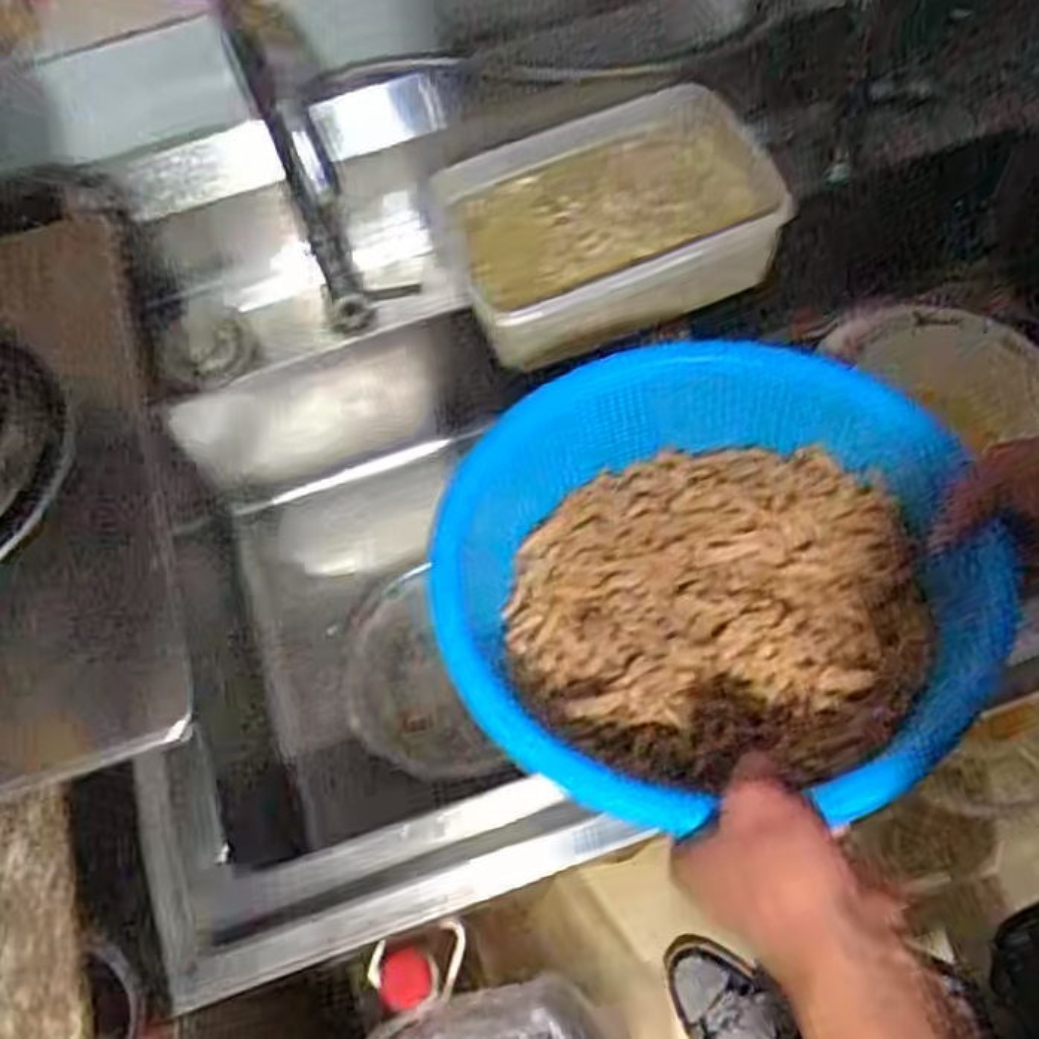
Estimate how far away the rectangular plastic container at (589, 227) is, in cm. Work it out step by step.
Edges: (446, 269), (765, 147)
Physical size: about 28.7 cm
Size in pixels = sqrt((765 - 446)^2 + (269 - 147)^2) = 342 px
Focal length: about 980 px
Depth = focal length * physical size / size in pixels = 980 * 28.7 / 342 = 82.2 cm
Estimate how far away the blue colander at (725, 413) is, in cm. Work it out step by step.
Edges: (428, 586), (1018, 586)
Physical size: about 34.0 cm
Size in pixels = 1018 - 428 = 590 px
Depth = focal length * physical size / size in pixels = 980 * 34.0 / 590 = 56.5 cm
